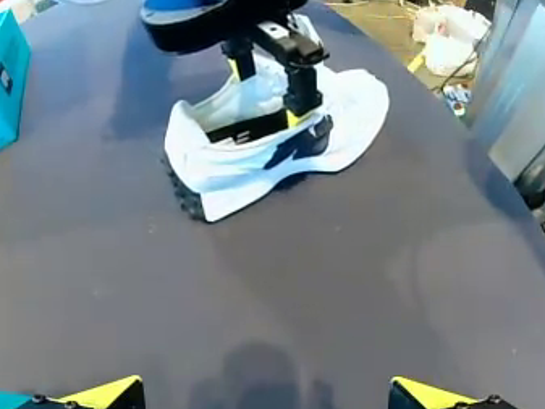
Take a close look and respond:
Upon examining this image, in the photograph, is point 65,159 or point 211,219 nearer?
point 211,219

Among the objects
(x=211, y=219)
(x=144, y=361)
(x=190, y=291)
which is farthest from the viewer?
(x=211, y=219)

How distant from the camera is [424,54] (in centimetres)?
187.9

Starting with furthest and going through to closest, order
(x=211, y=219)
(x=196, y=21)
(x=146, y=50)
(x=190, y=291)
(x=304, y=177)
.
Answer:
1. (x=146, y=50)
2. (x=304, y=177)
3. (x=211, y=219)
4. (x=190, y=291)
5. (x=196, y=21)

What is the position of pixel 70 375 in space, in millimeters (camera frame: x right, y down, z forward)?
(-203, 163, 264)

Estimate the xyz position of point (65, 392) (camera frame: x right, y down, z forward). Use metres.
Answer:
(-0.207, 0.177, 0.255)

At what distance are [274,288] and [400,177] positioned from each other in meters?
0.208

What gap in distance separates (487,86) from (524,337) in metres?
0.624

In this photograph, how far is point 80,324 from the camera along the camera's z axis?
29.4 centimetres

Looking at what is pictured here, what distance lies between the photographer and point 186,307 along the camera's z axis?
308 mm

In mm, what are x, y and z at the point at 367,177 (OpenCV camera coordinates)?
(113, -34, 396)

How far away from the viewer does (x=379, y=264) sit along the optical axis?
33.6 centimetres

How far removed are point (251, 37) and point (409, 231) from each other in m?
0.257

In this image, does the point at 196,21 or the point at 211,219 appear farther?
the point at 211,219

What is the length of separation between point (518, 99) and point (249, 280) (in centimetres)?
67.8

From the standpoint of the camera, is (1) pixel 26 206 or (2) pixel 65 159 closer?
(1) pixel 26 206

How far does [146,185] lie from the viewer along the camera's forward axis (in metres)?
0.385

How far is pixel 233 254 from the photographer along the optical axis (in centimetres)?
33.9

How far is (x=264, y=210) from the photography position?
0.367 m

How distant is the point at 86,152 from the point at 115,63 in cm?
21.8

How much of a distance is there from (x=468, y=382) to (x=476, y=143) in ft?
1.108

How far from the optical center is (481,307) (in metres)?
0.310

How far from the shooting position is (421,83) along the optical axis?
1.664 feet
